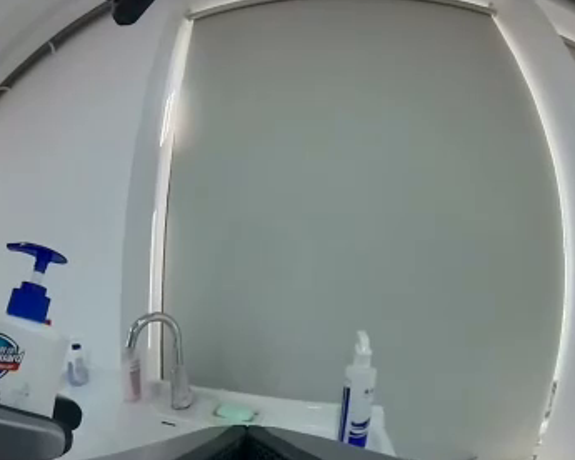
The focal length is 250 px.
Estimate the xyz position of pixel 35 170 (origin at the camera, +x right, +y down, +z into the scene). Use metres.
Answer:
(-1.146, -0.364, 0.872)

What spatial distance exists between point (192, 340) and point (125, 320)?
0.803 feet

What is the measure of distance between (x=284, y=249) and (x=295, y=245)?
3.9cm

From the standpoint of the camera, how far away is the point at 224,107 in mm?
988

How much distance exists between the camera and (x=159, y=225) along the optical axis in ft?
2.914

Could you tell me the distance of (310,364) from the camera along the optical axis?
28.14 inches

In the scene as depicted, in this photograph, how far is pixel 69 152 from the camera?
33.19 inches

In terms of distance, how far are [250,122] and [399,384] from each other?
1.036m

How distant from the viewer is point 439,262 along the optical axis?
2.458 feet

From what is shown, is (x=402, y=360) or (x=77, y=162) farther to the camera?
(x=77, y=162)

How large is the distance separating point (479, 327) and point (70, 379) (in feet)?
4.283

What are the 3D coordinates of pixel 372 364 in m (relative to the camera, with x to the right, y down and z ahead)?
(0.276, 0.398, 0.694)

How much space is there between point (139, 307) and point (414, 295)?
0.899 m

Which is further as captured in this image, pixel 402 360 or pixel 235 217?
pixel 235 217

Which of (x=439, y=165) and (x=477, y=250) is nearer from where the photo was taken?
(x=477, y=250)

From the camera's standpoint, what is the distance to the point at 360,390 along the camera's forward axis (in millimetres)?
395

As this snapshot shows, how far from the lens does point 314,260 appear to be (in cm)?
79.6

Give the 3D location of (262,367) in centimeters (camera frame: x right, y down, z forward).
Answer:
(-7.3, 44.1, 72.8)

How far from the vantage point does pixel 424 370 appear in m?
0.670

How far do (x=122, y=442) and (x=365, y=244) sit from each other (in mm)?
842

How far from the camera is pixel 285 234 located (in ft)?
2.716
